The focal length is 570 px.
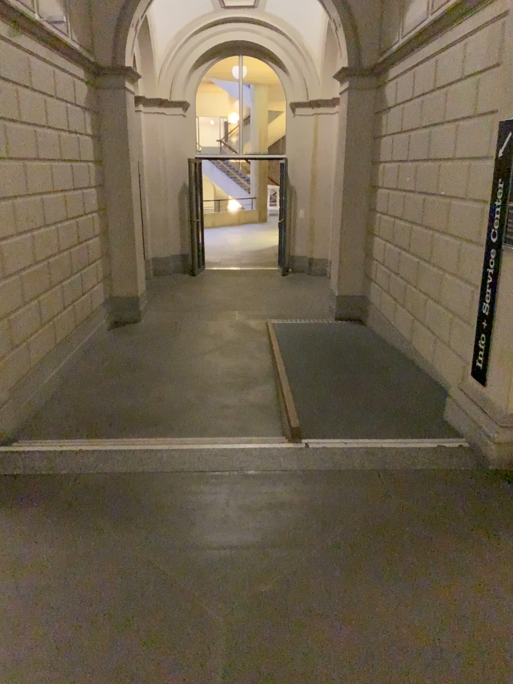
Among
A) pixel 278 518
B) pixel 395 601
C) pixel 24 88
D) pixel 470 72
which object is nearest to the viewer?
pixel 395 601

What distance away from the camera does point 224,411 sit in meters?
4.73

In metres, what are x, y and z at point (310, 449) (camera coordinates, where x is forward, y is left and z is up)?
(3.33, -0.32, -0.67)

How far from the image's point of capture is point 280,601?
7.05 ft

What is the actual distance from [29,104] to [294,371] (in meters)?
3.03

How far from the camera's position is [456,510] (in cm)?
272

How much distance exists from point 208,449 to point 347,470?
0.80 metres

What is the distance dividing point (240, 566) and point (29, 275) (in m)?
3.19

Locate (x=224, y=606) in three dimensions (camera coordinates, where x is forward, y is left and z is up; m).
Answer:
(2.12, 0.12, -1.01)

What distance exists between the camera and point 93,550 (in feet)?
7.97

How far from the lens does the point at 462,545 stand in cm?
247

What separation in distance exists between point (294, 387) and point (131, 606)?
2.49 metres

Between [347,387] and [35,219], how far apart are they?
9.44 feet

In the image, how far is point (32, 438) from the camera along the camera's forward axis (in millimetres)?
4090

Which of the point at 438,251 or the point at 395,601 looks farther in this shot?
the point at 438,251

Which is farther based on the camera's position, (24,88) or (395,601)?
(24,88)

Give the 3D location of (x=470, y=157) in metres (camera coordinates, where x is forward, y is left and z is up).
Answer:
(3.97, -1.50, 1.23)

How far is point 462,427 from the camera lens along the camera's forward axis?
11.5 ft

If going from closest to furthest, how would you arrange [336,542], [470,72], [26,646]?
[26,646] < [336,542] < [470,72]

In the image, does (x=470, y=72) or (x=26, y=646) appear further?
(x=470, y=72)

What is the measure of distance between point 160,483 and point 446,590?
4.78ft

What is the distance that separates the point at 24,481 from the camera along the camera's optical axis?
2.99 m

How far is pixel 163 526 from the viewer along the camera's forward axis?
2598 millimetres
